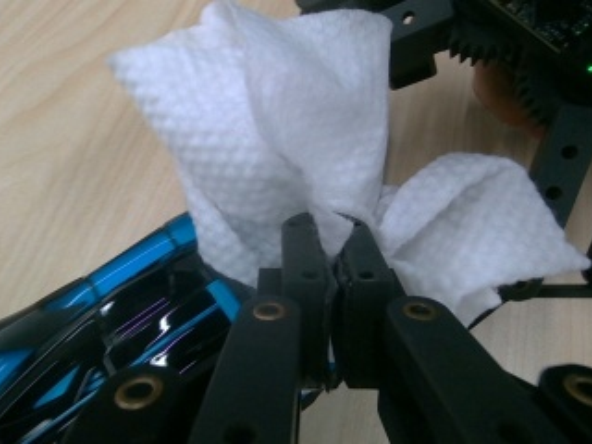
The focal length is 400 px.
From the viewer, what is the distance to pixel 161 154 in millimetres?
155

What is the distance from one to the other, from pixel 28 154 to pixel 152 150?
45mm

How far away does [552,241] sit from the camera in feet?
0.267

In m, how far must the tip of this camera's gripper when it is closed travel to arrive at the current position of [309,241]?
0.029

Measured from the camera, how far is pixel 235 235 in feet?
0.304

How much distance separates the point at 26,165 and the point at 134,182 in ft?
0.129

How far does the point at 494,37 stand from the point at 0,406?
148mm

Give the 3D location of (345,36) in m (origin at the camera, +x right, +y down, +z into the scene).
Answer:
(0.011, -0.040, 0.087)

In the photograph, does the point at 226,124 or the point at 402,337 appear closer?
the point at 402,337

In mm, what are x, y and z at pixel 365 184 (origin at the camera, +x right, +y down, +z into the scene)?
(16, -9, 94)

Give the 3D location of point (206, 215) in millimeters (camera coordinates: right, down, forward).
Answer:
(-21, -1, 91)

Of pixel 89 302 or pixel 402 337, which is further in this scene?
pixel 89 302

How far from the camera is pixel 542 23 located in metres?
0.092

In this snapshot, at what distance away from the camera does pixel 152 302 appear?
98mm

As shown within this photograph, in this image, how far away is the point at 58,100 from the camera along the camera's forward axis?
0.517 ft

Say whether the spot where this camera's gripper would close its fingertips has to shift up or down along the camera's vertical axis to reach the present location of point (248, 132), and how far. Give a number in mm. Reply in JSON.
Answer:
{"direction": "up", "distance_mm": 26}

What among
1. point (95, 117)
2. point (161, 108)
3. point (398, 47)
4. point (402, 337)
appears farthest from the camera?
point (95, 117)

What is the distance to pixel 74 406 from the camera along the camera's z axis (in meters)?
0.087

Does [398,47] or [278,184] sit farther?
[398,47]

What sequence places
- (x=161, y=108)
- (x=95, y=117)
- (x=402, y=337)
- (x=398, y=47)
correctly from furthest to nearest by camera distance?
(x=95, y=117) > (x=398, y=47) > (x=161, y=108) > (x=402, y=337)

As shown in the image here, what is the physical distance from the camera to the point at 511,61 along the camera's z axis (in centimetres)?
11.1

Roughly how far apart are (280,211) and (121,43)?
0.135 metres

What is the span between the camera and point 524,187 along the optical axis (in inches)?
3.34

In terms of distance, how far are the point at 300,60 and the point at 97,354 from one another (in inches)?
3.14

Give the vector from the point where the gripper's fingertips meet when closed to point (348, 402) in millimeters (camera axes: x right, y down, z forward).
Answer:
(11, 49, 12)

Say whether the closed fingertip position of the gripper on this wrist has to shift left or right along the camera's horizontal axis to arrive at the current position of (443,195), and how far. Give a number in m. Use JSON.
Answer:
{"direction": "right", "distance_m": 0.027}

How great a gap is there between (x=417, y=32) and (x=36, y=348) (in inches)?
4.94
